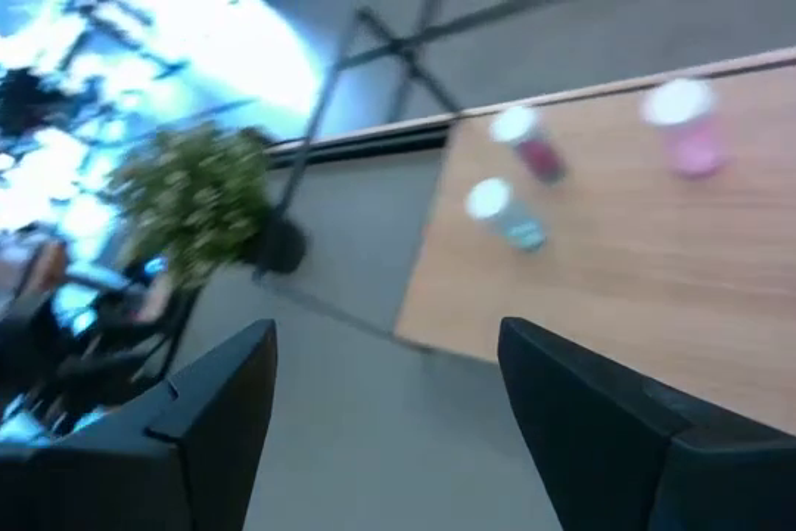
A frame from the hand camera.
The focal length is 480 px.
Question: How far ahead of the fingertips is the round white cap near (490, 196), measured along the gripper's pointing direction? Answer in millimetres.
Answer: 188mm

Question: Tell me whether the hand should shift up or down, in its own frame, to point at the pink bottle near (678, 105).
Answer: up

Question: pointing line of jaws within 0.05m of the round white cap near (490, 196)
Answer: no

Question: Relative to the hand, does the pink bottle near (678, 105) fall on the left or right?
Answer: right

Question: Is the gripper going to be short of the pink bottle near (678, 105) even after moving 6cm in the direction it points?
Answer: yes

